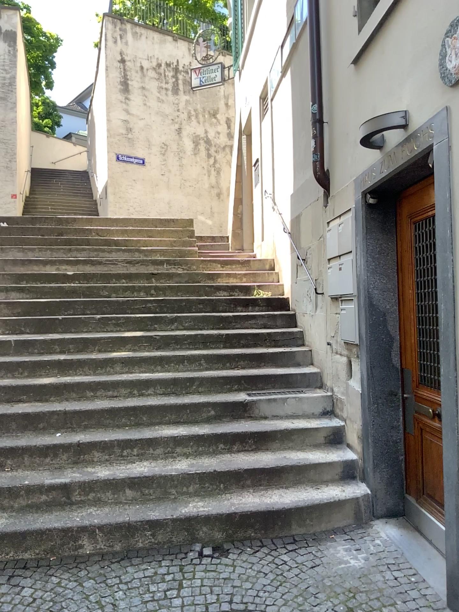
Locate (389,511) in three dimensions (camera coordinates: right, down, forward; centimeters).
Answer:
(106, 138, 340)

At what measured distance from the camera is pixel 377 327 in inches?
134

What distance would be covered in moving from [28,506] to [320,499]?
1811mm

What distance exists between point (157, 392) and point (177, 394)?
161mm

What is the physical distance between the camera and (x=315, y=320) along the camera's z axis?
15.3 ft

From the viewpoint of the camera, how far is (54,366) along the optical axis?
14.3 feet

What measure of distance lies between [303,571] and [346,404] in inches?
54.2

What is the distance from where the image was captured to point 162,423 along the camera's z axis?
12.7 feet

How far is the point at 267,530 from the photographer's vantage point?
3.13 metres

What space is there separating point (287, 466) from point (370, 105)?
7.98 ft

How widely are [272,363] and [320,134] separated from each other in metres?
2.04

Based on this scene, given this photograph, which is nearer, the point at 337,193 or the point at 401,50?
the point at 401,50

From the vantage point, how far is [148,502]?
3188 mm

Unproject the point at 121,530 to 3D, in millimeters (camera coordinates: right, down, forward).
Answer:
(-647, 1349, 3035)

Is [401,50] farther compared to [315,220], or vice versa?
[315,220]

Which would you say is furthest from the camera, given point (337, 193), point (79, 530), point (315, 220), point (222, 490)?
point (315, 220)

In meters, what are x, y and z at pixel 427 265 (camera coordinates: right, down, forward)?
(1.14, -0.22, 2.93)

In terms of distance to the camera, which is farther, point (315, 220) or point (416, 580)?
point (315, 220)

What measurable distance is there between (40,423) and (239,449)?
4.84ft

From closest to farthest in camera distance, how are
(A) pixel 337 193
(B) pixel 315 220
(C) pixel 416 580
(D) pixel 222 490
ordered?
(C) pixel 416 580, (D) pixel 222 490, (A) pixel 337 193, (B) pixel 315 220

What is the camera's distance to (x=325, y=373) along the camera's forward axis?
434cm

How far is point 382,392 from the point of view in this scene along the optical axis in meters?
3.38

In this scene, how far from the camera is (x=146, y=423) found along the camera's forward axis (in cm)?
386
